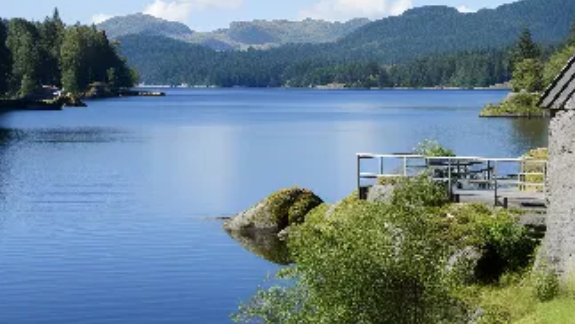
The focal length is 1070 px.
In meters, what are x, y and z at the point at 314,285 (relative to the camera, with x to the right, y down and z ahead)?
(0.63, 2.92, 25.17)

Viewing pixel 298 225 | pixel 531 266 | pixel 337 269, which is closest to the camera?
pixel 337 269

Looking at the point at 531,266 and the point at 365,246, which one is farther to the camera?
the point at 531,266

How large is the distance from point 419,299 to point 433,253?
115 centimetres

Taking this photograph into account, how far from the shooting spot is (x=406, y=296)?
25.4m

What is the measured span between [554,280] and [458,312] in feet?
42.7

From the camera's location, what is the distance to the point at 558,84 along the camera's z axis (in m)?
38.2

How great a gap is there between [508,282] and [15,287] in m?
20.6

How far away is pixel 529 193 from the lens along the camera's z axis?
159 ft

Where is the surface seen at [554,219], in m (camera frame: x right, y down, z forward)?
(9.49, 2.08, 38.70)

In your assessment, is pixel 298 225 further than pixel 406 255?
Yes

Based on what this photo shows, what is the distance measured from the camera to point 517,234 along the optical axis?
4318 centimetres

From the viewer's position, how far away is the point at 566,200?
3831cm

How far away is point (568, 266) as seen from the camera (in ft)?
126

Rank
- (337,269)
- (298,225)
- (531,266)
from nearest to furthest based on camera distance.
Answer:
(337,269), (531,266), (298,225)

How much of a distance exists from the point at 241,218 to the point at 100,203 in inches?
561

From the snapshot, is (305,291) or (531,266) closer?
(305,291)

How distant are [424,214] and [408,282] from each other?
191cm

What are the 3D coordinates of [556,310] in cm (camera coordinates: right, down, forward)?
(888, 493, 3583)

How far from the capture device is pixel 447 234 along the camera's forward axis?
145 feet

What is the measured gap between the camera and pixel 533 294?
3855 cm

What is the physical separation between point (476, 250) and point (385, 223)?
1781 cm

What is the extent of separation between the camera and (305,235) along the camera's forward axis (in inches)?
1026
